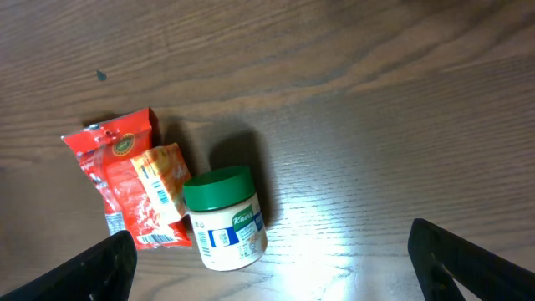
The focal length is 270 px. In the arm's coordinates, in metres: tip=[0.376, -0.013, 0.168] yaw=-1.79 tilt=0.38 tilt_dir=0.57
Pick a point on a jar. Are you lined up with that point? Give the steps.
Jar: at (220, 192)
Spot straight below the gripper: (315, 156)
Error right in the picture ≈ -0.074 m
Error up in the picture ≈ -0.024 m
Picture right, in the arm's axes = (cos(yaw), sin(yaw)) = (cos(-1.79), sin(-1.79)) = (-0.217, -0.976)
Picture up, in the arm's axes = (-sin(yaw), cos(yaw)) = (0.976, -0.217)
Move = error right · picture right + error up · picture up = -0.074 · (-0.217, -0.976) + (-0.024) · (0.976, -0.217) = (-0.007, 0.077) m
Goal = tip + move = (0.376, -0.013) + (-0.007, 0.077) = (0.369, 0.064) m
Distance to move = √((-0.007)² + 0.077²) = 0.077 m
Lined up (within 0.02 m)? 0.077 ≥ 0.02, so no
